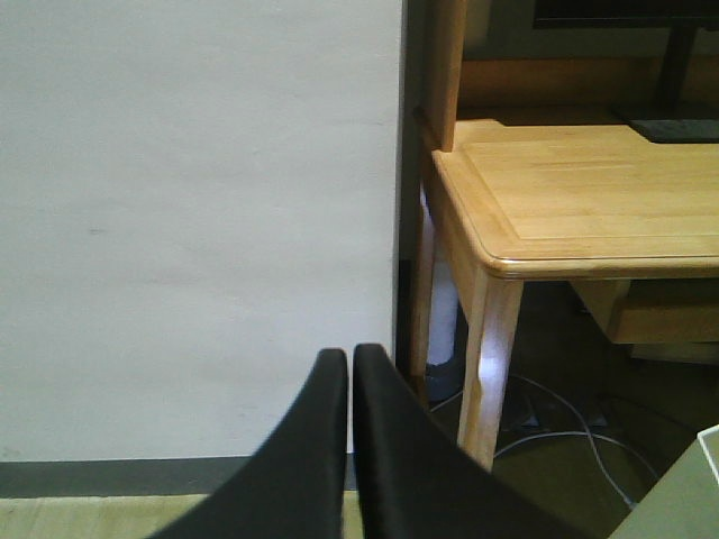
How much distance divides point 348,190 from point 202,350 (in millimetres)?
394

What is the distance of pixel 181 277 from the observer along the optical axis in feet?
2.93

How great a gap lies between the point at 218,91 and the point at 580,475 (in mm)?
1079

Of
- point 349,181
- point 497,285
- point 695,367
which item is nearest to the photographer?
point 497,285

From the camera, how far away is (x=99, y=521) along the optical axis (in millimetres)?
1099

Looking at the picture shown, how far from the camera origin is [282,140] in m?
0.78

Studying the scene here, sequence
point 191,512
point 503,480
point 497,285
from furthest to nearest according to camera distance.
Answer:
point 503,480, point 497,285, point 191,512

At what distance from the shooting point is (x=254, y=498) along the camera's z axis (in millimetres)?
66

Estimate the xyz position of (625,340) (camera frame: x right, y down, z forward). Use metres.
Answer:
(0.297, 0.102, 0.606)

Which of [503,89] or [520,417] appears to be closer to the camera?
[503,89]

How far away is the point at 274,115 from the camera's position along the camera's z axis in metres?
0.77

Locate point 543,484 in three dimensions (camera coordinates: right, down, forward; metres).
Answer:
(0.412, 0.508, 1.198)

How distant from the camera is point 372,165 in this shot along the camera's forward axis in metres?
0.81

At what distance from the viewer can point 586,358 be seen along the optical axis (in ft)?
4.96

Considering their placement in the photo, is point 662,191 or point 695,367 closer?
point 662,191

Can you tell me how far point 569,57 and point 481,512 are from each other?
3.401 ft

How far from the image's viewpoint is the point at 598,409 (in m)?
1.36

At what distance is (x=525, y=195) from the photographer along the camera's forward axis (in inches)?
26.50

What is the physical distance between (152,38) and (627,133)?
0.70 m

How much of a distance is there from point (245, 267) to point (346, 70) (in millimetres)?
347

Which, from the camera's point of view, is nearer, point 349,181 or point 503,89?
point 349,181

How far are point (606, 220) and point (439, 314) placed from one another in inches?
26.89

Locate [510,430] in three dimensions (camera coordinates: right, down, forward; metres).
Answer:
(0.380, 0.436, 1.324)
